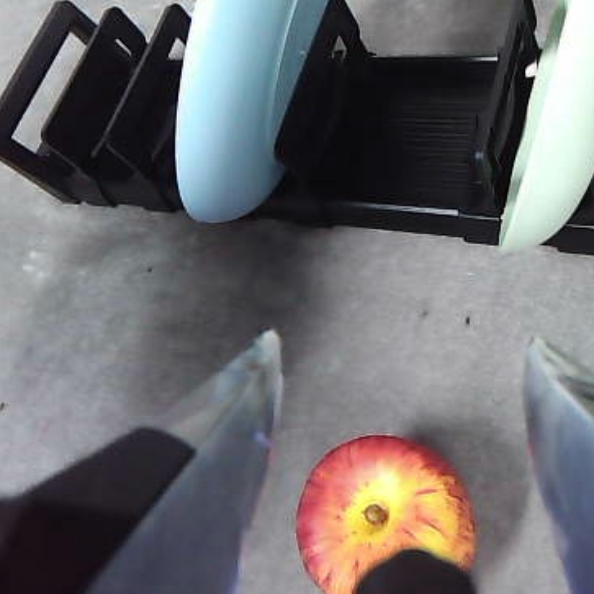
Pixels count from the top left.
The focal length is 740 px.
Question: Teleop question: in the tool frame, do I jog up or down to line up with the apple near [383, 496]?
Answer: down

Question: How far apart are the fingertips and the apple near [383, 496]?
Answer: ~18.1 centimetres

